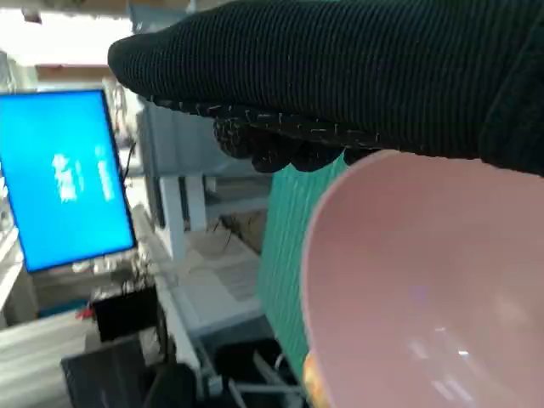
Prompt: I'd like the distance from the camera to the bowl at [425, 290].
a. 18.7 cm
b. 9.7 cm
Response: a.

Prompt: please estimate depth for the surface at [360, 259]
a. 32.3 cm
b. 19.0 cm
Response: b.

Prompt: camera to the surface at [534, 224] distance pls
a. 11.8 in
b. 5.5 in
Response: b.

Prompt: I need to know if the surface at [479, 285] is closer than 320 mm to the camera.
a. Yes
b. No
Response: a.

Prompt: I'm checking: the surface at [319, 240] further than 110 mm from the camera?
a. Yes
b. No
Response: a.

